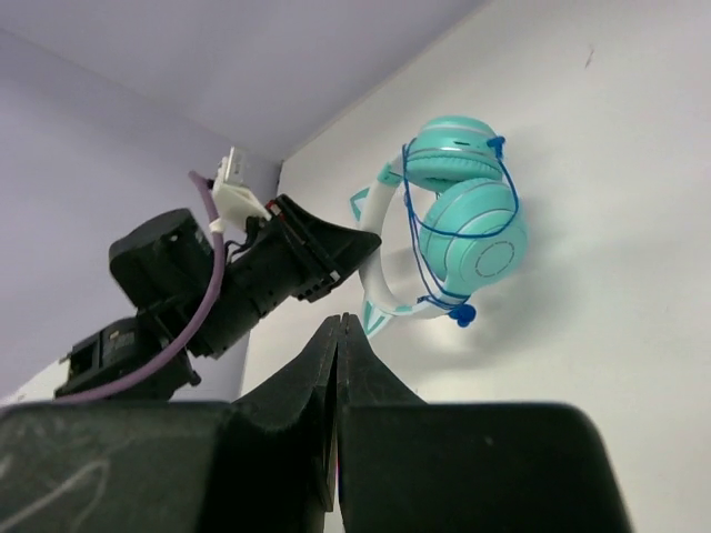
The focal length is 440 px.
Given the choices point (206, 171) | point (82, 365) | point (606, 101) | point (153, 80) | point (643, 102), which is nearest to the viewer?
point (82, 365)

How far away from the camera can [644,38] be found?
15.48 inches

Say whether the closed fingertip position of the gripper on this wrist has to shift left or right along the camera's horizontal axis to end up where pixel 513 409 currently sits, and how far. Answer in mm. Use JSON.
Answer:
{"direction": "right", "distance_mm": 17}

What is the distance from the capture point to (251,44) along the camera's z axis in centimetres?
72.8

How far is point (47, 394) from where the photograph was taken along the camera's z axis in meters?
0.315

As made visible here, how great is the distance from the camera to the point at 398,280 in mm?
552

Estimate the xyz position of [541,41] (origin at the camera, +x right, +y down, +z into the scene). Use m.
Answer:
(0.208, -0.258, 0.491)

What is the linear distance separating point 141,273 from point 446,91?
46.9cm

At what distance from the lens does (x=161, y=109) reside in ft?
2.930

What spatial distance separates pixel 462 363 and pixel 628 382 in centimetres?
15.2

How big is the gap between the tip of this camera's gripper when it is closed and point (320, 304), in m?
0.527

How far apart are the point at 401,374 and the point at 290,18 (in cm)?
55.9

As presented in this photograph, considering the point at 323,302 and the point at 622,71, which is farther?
the point at 323,302

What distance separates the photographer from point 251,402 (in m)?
0.076

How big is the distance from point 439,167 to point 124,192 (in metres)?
0.688

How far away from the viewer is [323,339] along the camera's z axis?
12.0 centimetres

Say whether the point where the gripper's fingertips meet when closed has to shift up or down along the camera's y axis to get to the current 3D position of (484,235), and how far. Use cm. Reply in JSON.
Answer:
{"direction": "up", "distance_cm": 4.3}

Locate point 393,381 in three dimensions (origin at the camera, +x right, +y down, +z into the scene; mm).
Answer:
(7, 23, 90)

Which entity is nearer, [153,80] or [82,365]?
[82,365]

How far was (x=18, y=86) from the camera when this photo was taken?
74.0cm

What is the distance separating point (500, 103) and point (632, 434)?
0.372m

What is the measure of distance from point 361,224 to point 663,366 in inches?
11.04

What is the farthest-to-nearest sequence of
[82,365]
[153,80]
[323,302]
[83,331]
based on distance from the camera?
1. [153,80]
2. [83,331]
3. [323,302]
4. [82,365]

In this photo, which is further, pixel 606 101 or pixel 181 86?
pixel 181 86

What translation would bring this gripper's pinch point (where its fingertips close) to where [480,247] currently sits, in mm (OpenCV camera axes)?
(92, -35, 163)

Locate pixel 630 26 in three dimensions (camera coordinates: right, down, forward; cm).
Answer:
(25.7, -23.0, 40.9)

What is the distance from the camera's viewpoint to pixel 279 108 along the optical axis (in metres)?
0.863
